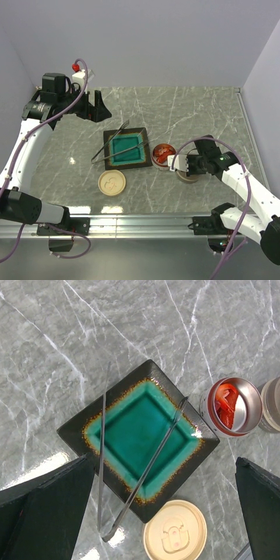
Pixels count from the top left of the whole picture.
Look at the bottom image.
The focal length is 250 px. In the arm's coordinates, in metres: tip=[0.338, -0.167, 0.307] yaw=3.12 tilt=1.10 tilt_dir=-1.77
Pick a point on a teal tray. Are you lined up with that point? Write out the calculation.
Teal tray: at (75, 427)
Where the gripper would land if it went straight down: (115, 472)
Error right in the picture ≈ -0.067 m
Error up in the picture ≈ 0.067 m
Picture right, in the arm's axes = (cos(yaw), sin(yaw)) = (cos(3.12), sin(3.12)) = (-1.000, 0.022)
Picture up, in the arm's axes = (-sin(yaw), cos(yaw)) = (-0.022, -1.000)
Move = error right × picture right + error up × picture up = -0.067 × (-1.000, 0.022) + 0.067 × (-0.022, -1.000) = (0.066, -0.068) m
Target = tip + move = (0.338, -0.167) + (0.066, -0.068) = (0.404, -0.235) m
Distance to move = √(0.066² + (-0.068)²) = 0.095 m
Lined up (within 0.02 m)? 0.095 ≥ 0.02, so no
